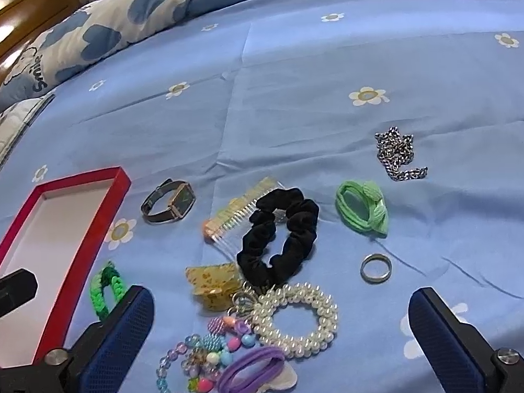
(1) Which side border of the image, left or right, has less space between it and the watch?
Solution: left
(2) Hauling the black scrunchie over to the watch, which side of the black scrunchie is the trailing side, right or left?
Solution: right
